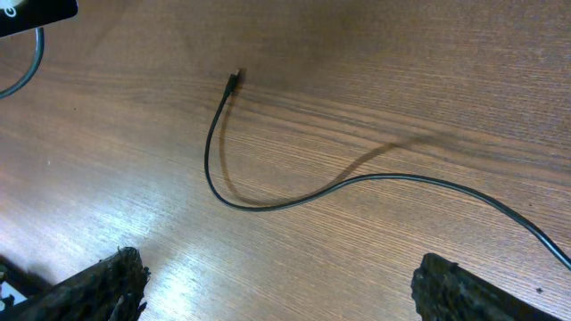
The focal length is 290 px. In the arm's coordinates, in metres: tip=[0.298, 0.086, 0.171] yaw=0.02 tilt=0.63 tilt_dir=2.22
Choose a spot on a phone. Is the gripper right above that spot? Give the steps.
Phone: at (27, 14)
Spot straight below the gripper: (363, 211)
Error right in the image ≈ -0.178 m
Error up in the image ≈ 0.130 m
Image right, in the arm's axes = (cos(yaw), sin(yaw)) = (cos(0.02), sin(0.02)) = (1.000, 0.020)
Image up, in the arm's axes = (-sin(yaw), cos(yaw)) = (-0.020, 1.000)
Move = error right · image right + error up · image up = -0.178 · (1.000, 0.020) + 0.130 · (-0.020, 1.000) = (-0.181, 0.126) m
New position = tip + move = (0.298, 0.086) + (-0.181, 0.126) = (0.117, 0.212) m
Distance to move = √((-0.181)² + 0.126²) = 0.221 m
Lined up (within 0.02 m)? 0.221 ≥ 0.02, so no
